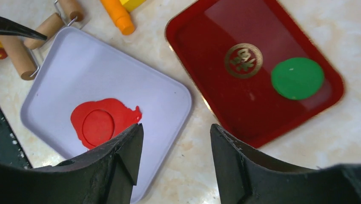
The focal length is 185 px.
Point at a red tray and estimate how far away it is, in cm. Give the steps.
Location: (255, 110)
Opposite edges: (203, 97), (299, 28)
Size in pixels = √((299 − 203)² + (97 − 28)²) = 118 px
True size ≈ 17.0 cm
Distance = focal length × true size / size in pixels = 185 × 17.0 / 118 = 26.7 cm
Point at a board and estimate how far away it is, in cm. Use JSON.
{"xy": [127, 76], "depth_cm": 32.9}
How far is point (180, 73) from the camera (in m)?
0.31
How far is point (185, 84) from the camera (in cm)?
30.5
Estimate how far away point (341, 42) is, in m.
0.26
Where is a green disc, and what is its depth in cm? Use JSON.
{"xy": [298, 78], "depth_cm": 25.8}
